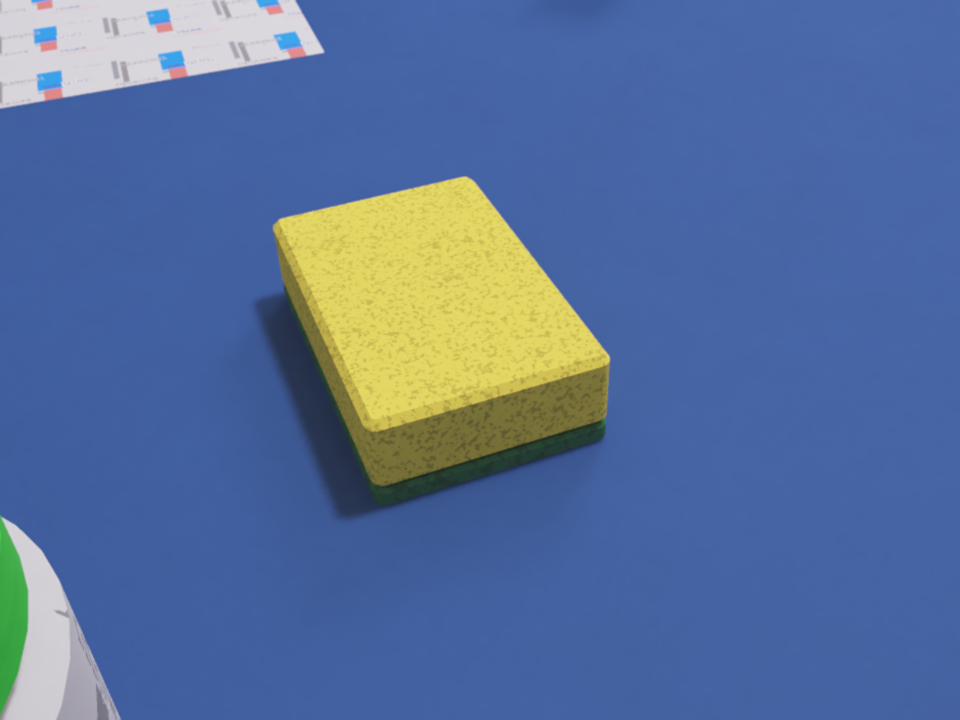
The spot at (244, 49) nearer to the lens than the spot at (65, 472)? No.
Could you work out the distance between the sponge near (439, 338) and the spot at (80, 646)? About 14.3 cm.
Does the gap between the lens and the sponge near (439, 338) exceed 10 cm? Yes.
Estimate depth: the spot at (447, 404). About 25.6 cm.
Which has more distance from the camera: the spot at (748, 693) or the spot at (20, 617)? The spot at (748, 693).
